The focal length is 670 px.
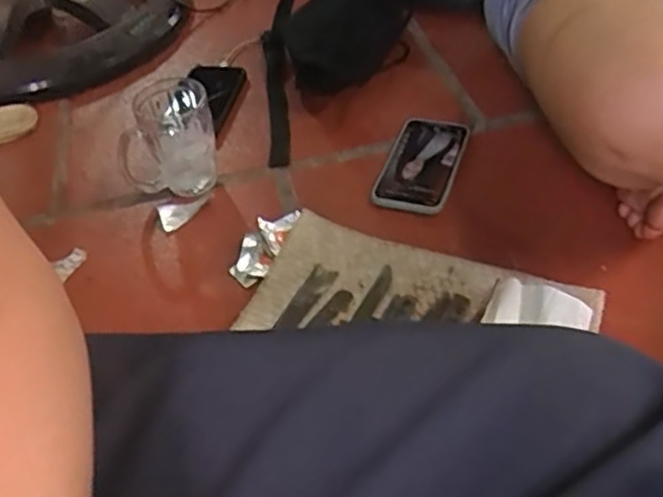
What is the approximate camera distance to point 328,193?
0.758 meters

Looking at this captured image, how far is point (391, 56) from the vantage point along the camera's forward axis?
0.866 metres

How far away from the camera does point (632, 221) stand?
668mm

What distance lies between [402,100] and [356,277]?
0.287 m

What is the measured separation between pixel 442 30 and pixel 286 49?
22.7cm

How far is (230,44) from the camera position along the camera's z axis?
3.234 feet

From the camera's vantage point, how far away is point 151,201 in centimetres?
75.7

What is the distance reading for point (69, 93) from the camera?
0.941m

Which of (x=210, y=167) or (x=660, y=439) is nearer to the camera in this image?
(x=660, y=439)

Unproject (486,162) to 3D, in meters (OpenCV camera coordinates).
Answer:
(0.182, -0.101, 0.787)

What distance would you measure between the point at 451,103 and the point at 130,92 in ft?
1.449

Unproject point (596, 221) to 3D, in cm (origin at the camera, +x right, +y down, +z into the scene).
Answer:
(27.3, -2.8, 69.1)

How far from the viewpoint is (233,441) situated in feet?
0.931

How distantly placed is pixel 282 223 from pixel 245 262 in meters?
0.061

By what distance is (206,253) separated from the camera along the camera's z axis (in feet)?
2.312

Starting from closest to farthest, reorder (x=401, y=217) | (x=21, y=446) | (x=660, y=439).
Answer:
(x=21, y=446)
(x=660, y=439)
(x=401, y=217)

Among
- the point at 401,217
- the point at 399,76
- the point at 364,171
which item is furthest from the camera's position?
the point at 399,76

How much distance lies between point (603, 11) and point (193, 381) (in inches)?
19.49

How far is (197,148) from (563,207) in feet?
1.310

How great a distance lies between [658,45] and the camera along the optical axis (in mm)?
524

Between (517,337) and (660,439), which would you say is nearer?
(660,439)

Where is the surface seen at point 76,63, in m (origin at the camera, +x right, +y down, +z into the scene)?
(-0.360, -0.261, 0.946)
